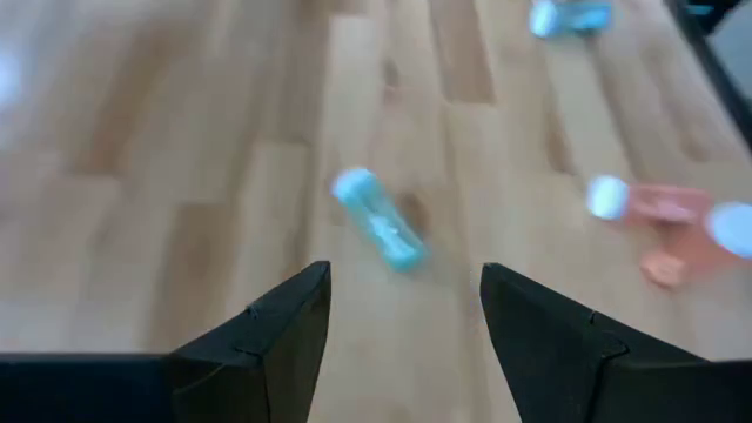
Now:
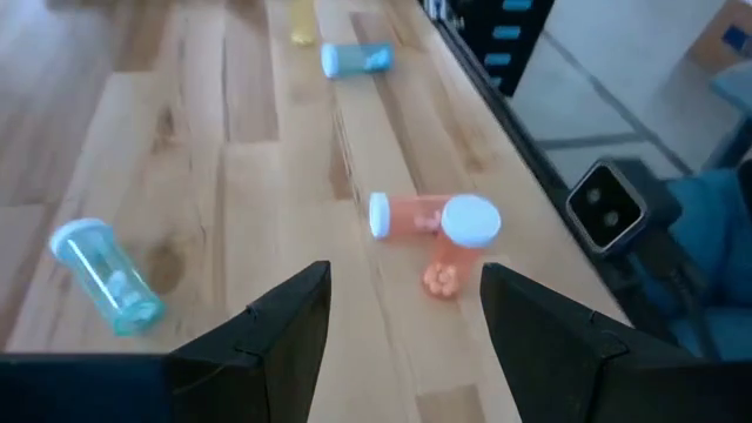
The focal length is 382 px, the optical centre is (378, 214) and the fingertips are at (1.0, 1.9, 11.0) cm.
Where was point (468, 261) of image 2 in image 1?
[716, 262]
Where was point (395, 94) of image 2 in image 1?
[608, 61]
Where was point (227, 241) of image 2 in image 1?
[461, 200]
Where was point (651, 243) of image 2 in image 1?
out of view
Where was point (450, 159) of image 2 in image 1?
[668, 142]
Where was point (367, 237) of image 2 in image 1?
[584, 215]
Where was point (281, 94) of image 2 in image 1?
[492, 53]
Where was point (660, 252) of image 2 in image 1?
out of view
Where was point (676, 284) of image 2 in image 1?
out of view
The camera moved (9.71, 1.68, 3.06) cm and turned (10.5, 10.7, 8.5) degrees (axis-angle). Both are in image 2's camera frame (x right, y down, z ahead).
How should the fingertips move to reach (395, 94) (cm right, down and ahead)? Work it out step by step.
Match in image 1: (608, 61)
Lens distortion: small
Corrected for the turn = (608, 61) rotated by (-10.5, -10.7, -8.5) degrees = (494, 123)
Shift in x = 494 - 395 = 99 px
Pixels from centre = 494 - 378 = 116 px
Depth = (focal length × move right - pixels from centre × move ahead) / shift = (382 × 9.71 - 116 × 3.06) / 99 = (3709.22 - 354.96) / 99 = 3354.26 / 99 = 33.9 cm
Right of the camera = (x - centre x) × depth / focal length = (395 - 378) × 33.9 / 382 = 1.5 cm
Down from the camera = (y - centre y) × depth / focal length = (94 - 214) × 33.9 / 382 = -10.6 cm
Offset = (right, down, depth) - fingertips = (1.5, -10.6, 33.9) - (1.0, 1.9, 11.0) = (0.5, -12.5, 22.9) cm
Is that point where the fingertips would close? no
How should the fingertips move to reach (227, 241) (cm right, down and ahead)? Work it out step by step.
Match in image 1: (461, 200)
Lens distortion: small
Corrected for the turn = (461, 200) rotated by (-10.5, -10.7, -8.5) degrees = (391, 263)
Shift in x = 391 - 227 = 164 px
Pixels from centre = 391 - 378 = 13 px
Depth = (focal length × move right - pixels from centre × move ahead) / shift = (382 × 9.71 - 13 × 3.06) / 164 = (3709.22 - 39.78) / 164 = 3669.44 / 164 = 22.4 cm
Right of the camera = (x - centre x) × depth / focal length = (227 - 378) × 22.4 / 382 = -8.9 cm
Down from the camera = (y - centre y) × depth / focal length = (241 - 214) × 22.4 / 382 = 1.6 cm
Offset = (right, down, depth) - fingertips = (-8.9, 1.6, 22.4) - (1.0, 1.9, 11.0) = (-9.9, -0.3, 11.4) cm
Is that point where the fingertips would close? no
